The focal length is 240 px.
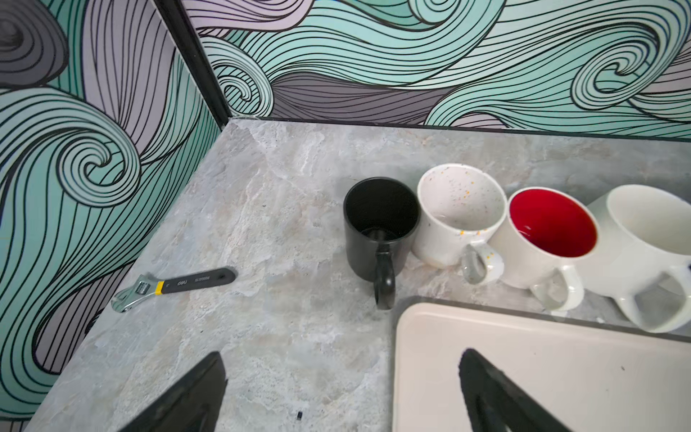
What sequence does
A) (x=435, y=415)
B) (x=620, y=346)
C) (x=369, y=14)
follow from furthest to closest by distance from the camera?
(x=369, y=14)
(x=620, y=346)
(x=435, y=415)

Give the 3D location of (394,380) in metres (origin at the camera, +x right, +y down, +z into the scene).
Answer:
(0.054, 0.147, 0.241)

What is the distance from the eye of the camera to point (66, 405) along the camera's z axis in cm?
26.1

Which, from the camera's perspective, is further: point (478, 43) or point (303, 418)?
point (478, 43)

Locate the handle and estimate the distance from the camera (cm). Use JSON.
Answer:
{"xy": [385, 284], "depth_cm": 23.1}

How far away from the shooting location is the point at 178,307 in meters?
0.311

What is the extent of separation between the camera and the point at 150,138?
413 millimetres

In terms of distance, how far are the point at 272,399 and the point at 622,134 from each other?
0.697 metres

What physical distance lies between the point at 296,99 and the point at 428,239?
409mm

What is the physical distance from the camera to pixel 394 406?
230 millimetres

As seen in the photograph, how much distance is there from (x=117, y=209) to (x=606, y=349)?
0.646 m

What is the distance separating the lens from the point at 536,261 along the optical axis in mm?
241

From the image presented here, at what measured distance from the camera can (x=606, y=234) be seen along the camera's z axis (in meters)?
0.242

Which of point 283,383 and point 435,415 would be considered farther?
point 283,383

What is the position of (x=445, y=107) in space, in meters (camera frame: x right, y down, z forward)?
(0.203, -0.209, 0.471)

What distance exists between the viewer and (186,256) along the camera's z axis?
0.351 metres

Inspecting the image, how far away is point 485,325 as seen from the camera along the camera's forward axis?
271 millimetres

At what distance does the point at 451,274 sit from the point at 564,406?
0.485 feet
